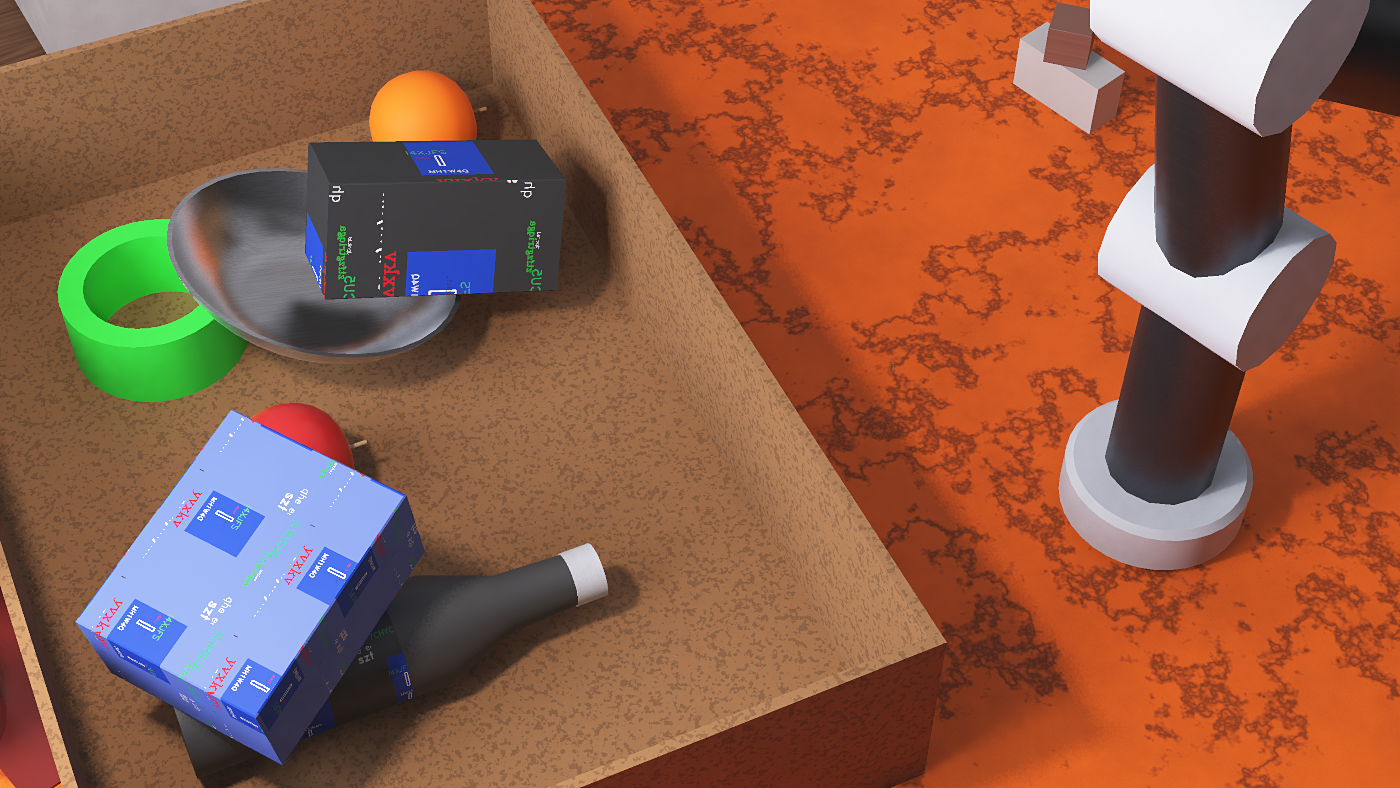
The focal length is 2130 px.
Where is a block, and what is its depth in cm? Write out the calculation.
Location: (1069, 85)
Edge pixels: (1019, 44), (1116, 109)
Size in pixels = sqrt((1116 - 1019)^2 + (109 - 44)^2) = 117 px
Actual size ≈ 7.8 cm
Depth = focal length * actual size / size in pixels = 2130 * 7.8 / 117 = 142.0 cm
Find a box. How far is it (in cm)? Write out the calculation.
Location: (254, 585)
Edge pixels: (171, 705), (333, 460)
Size in pixels = sqrt((333 - 171)^2 + (705 - 460)^2) = 294 px
Actual size ≈ 14.2 cm
Depth = focal length * actual size / size in pixels = 2130 * 14.2 / 294 = 102.9 cm
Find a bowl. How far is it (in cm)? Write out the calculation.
Location: (275, 279)
Edge pixels: (193, 190), (396, 354)
Size in pixels = sqrt((396 - 193)^2 + (354 - 190)^2) = 261 px
Actual size ≈ 15.8 cm
Depth = focal length * actual size / size in pixels = 2130 * 15.8 / 261 = 128.9 cm
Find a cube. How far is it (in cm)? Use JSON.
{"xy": [1069, 37], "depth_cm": 139.6}
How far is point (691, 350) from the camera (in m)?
1.225
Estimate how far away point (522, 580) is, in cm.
112.4
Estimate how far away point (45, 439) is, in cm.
124.3
